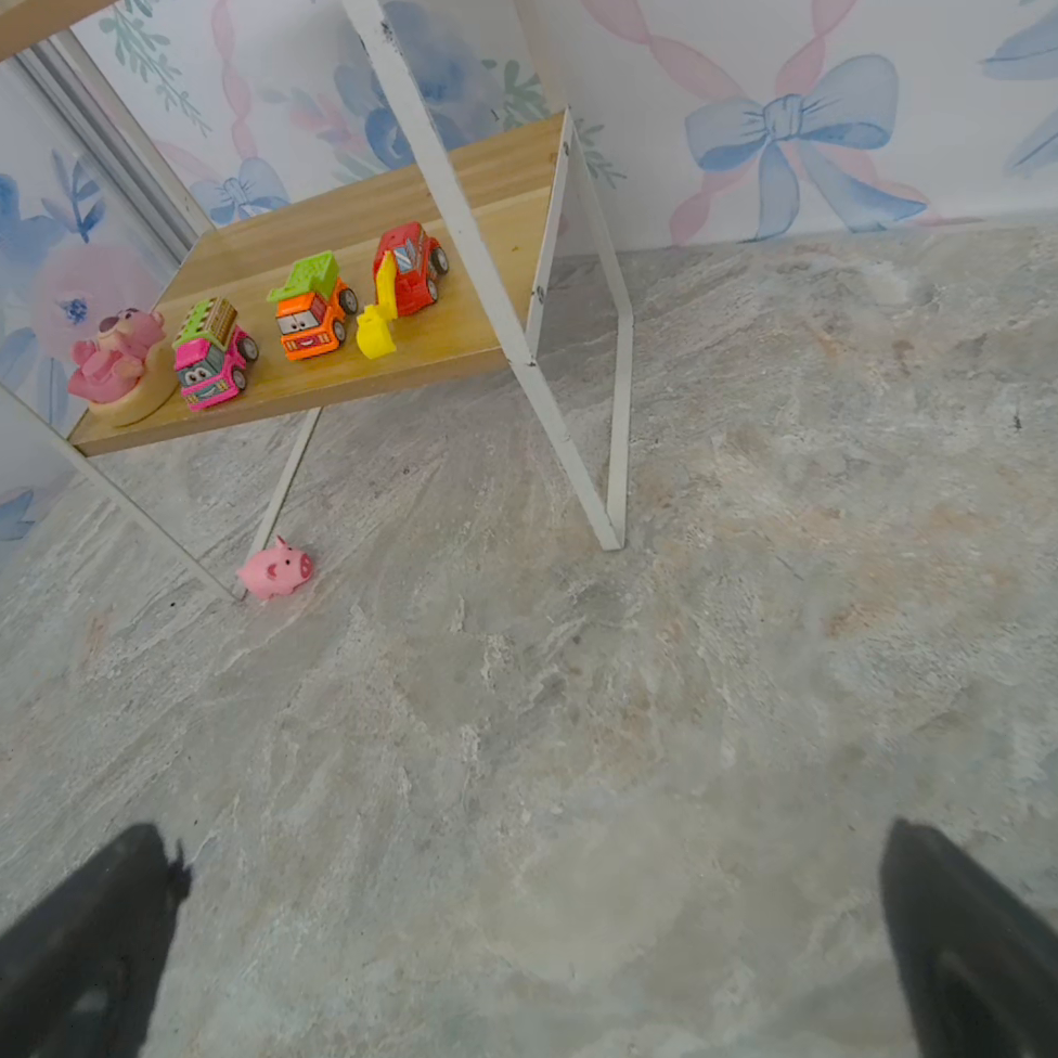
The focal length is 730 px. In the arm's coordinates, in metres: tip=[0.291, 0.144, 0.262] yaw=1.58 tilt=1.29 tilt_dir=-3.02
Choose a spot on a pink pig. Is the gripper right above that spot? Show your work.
Pink pig: pixel (276, 572)
Where the gripper would land: below the picture
Offset right in the picture ≈ -0.265 m
Offset up in the picture ≈ 0.271 m
Picture right, in the arm's axes = (cos(yaw), sin(yaw)) = (cos(1.58), sin(1.58)) = (-0.009, 1.000)
Picture up, in the arm's axes = (-sin(yaw), cos(yaw)) = (-1.000, -0.009)
Move = offset right × picture right + offset up × picture up = -0.265 × (-0.009, 1.000) + 0.271 × (-1.000, -0.009) = (-0.269, -0.267) m
Target = tip + move = (0.291, 0.144) + (-0.269, -0.267) = (0.022, -0.123) m
Distance to move = √((-0.269)² + (-0.267)²) = 0.379 m
Lined up (within 0.02 m)? 0.379 ≥ 0.02, so no
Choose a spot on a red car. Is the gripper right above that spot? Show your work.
Red car: pixel (422, 256)
Where the gripper would land: below the picture
Offset right in the picture ≈ -0.076 m
Offset up in the picture ≈ 0.289 m
Picture right, in the arm's axes = (cos(yaw), sin(yaw)) = (cos(1.58), sin(1.58)) = (-0.009, 1.000)
Picture up, in the arm's axes = (-sin(yaw), cos(yaw)) = (-1.000, -0.009)
Move = offset right × picture right + offset up × picture up = -0.076 × (-0.009, 1.000) + 0.289 × (-1.000, -0.009) = (-0.288, -0.079) m
Target = tip + move = (0.291, 0.144) + (-0.288, -0.079) = (0.003, 0.065) m
Distance to move = √((-0.288)² + (-0.079)²) = 0.299 m
Lined up (within 0.02 m)? 0.299 ≥ 0.02, so no
